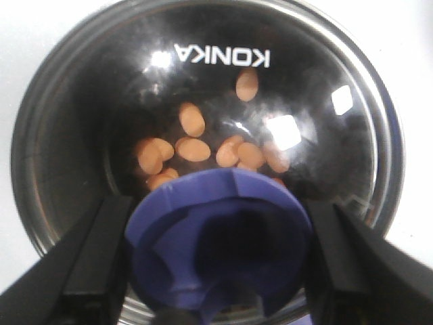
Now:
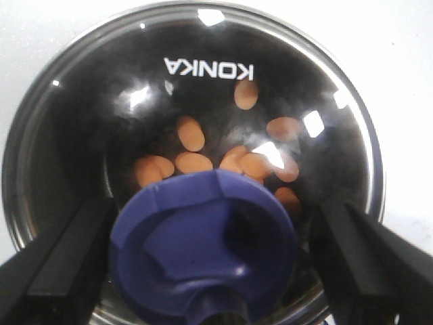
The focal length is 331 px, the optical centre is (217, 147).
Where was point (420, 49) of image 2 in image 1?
[411, 57]
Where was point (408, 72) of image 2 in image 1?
[400, 77]
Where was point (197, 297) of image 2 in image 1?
on the gripper
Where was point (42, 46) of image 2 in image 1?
[61, 23]
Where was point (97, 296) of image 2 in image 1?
on the gripper
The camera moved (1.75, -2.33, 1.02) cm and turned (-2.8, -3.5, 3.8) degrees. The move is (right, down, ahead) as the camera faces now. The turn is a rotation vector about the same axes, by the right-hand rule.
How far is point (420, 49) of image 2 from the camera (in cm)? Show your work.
In image 1: (411, 57)
Lens distortion: small
Corrected for the turn = (411, 57) rotated by (2.8, 3.5, -3.8) degrees = (435, 21)
Disparity in y = 21 - 49 = -28 px
Pixels from centre = 21 - 147 = -126 px
Depth = (focal length * move down - pixels from centre * move ahead) / disparity = (331 * (-2.33) - (-126) * 1.02) / (-28) = (-771.23 - (-128.52)) / (-28) = -642.71 / (-28) = 23.0 cm
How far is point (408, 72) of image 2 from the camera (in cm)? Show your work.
In image 1: (400, 77)
Lens distortion: small
Corrected for the turn = (400, 77) rotated by (2.8, 3.5, -3.8) degrees = (424, 44)
Disparity in y = 44 - 72 = -28 px
Pixels from centre = 44 - 147 = -103 px
Depth = (focal length * move down - pixels from centre * move ahead) / disparity = (331 * (-2.33) - (-103) * 1.02) / (-28) = (-771.23 - (-105.06)) / (-28) = -666.17 / (-28) = 23.8 cm
